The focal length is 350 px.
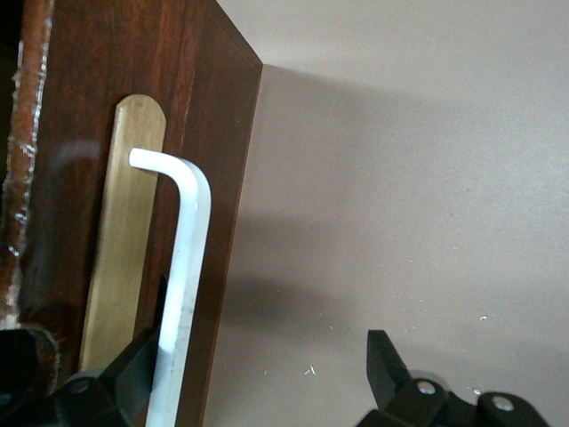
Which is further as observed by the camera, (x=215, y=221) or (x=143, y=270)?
(x=215, y=221)

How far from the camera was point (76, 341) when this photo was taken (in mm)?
132

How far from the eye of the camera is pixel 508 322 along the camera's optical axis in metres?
0.24

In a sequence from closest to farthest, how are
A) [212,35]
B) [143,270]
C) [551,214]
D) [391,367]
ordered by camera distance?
1. [391,367]
2. [143,270]
3. [212,35]
4. [551,214]

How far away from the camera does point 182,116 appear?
179mm

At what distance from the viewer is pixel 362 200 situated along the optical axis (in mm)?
262

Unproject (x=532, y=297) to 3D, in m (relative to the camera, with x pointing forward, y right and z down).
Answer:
(0.236, 0.170, 0.055)

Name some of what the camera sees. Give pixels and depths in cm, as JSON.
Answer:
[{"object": "brass backplate", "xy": [125, 258], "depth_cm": 14.6}, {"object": "white handle", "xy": [182, 294], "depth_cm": 13.2}, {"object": "drawer", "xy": [116, 133], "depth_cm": 13.4}]

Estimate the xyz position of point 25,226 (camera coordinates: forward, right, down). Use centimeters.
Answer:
(10.8, -8.3, 0.3)

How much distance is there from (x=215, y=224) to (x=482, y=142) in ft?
0.65

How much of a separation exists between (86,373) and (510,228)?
0.858ft

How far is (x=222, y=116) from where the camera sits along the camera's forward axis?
0.741ft

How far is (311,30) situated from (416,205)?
157 mm

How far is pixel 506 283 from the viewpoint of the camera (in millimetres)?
240

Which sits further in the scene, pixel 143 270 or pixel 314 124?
pixel 314 124

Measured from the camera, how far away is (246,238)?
28.6cm

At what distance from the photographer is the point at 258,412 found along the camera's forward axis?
28.8cm

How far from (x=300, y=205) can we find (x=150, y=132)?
5.70 inches
